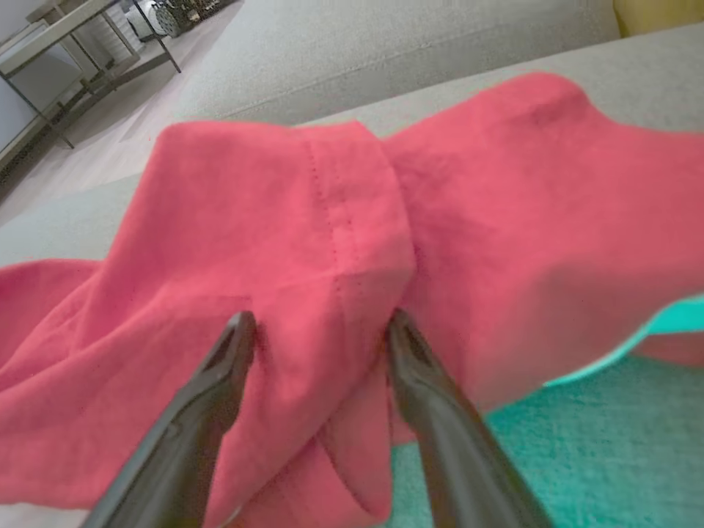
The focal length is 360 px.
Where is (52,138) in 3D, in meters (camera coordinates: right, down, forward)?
(-1.906, -0.812, 2.154)

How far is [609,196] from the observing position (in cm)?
8.4

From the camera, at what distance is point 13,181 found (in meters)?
1.890

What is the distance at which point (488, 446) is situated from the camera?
64 mm

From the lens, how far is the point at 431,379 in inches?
3.07

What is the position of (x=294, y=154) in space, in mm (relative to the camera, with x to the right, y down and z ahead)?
(-16, -30, 100)

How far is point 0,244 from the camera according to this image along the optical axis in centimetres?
35.0

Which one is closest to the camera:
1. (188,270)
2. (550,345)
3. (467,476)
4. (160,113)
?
(467,476)

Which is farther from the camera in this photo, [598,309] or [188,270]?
[188,270]

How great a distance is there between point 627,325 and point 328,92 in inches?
15.91

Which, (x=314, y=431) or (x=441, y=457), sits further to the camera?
(x=314, y=431)

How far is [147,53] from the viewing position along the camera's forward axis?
8.731ft

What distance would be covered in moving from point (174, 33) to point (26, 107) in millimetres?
1219

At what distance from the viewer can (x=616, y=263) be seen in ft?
0.238

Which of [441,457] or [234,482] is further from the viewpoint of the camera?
[234,482]

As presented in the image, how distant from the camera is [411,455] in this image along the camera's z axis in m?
0.101

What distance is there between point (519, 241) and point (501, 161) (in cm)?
2.3

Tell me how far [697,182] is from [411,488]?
3.77 inches

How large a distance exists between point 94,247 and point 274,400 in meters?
0.241

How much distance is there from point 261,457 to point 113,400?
0.050m

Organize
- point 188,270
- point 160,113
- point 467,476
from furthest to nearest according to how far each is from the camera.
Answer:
point 160,113, point 188,270, point 467,476

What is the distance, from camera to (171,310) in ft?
0.335

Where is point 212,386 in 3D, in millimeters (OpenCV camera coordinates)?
(-31, 27, 76)
